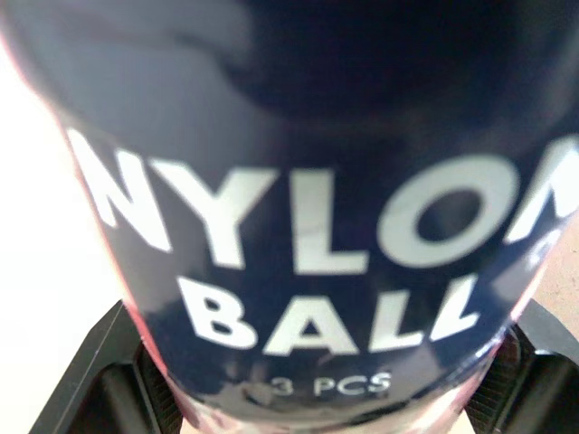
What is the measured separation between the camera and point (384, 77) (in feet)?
0.098

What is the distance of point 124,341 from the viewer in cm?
6.1

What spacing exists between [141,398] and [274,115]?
0.057 metres

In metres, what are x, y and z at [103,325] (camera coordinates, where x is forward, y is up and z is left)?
(0.064, -0.020, 0.034)

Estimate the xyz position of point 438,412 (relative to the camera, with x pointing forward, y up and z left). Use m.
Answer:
(0.059, -0.033, -0.025)

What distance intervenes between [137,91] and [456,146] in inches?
1.17

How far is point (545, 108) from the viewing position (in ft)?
0.107

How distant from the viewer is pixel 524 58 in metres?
0.030

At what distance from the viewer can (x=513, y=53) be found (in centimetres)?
3.0

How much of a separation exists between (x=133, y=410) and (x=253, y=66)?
0.201ft

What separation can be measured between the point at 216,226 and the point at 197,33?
0.018m

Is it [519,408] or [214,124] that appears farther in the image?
[519,408]

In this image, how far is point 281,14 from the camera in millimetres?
28

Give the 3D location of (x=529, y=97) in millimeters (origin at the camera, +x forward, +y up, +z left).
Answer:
(32, 11, -22)

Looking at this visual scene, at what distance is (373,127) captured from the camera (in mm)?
32

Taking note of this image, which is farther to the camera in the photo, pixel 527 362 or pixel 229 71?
pixel 527 362

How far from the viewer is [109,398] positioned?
0.058m

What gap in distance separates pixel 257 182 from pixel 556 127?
30 millimetres

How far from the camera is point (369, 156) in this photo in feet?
0.108

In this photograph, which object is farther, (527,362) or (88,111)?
(527,362)
